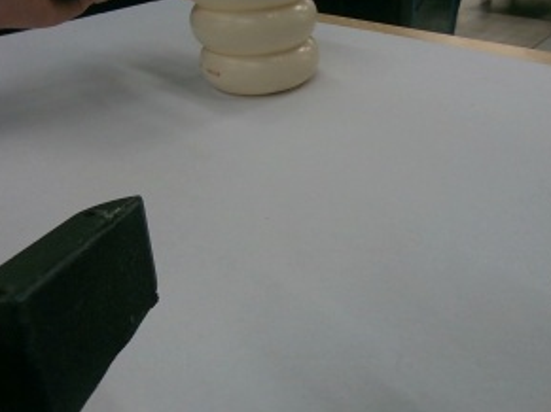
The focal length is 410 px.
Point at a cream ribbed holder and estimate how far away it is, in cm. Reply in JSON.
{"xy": [250, 23], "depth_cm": 29.9}
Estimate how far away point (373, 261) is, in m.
0.187
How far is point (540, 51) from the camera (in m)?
0.451
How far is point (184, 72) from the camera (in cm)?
39.0
